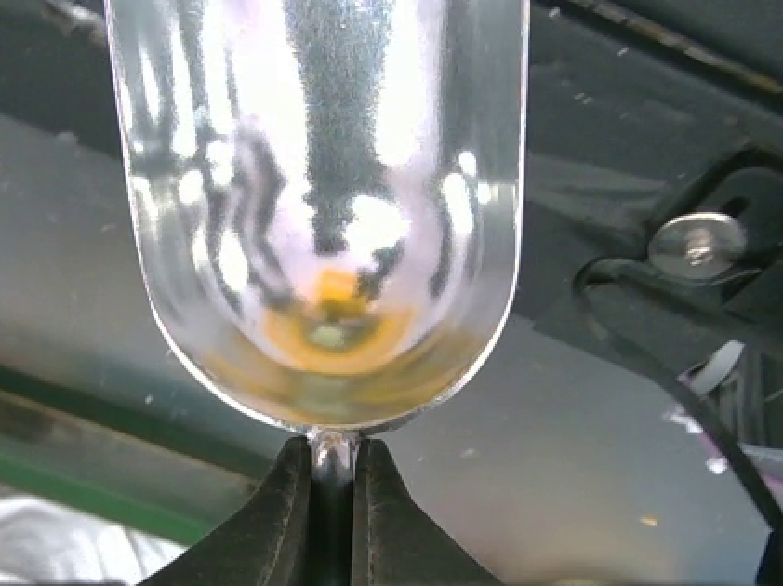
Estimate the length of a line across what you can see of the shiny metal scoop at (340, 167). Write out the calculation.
Real size: about 6.4 cm
Edge pixels: (127, 167), (521, 167)
Size in the image = 521 - 127 = 394 px
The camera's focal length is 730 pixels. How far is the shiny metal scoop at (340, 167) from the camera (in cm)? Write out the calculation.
Distance from the camera = focal length * real size / size in the image = 730 * 6.4 / 394 = 11.9 cm
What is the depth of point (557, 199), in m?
0.253
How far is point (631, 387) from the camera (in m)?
0.326
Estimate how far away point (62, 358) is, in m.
0.437
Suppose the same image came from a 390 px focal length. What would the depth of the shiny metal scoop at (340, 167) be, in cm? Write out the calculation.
Distance from the camera = focal length * real size / size in the image = 390 * 6.4 / 394 = 6.3 cm
